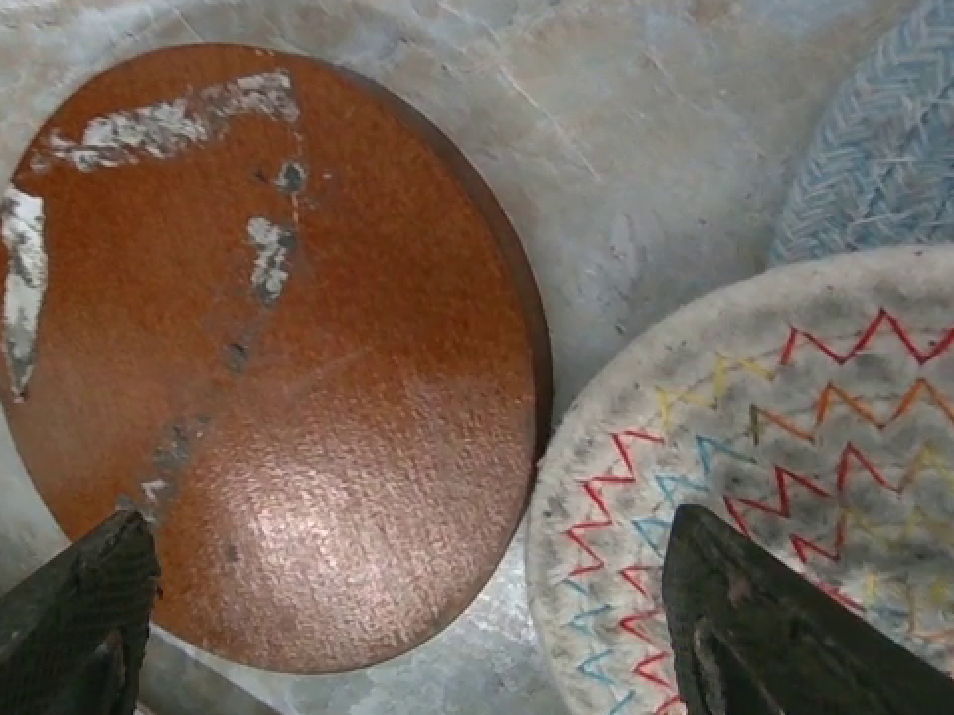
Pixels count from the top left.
Does the scuffed brown coaster at (269, 364) surpass 60 mm in width? (yes/no)

Yes.

Depth check: which is nearer the camera, the scuffed brown coaster at (269, 364) or the blue-grey braided coaster at (923, 145)? Tell me briefly.

The closer one is the blue-grey braided coaster.

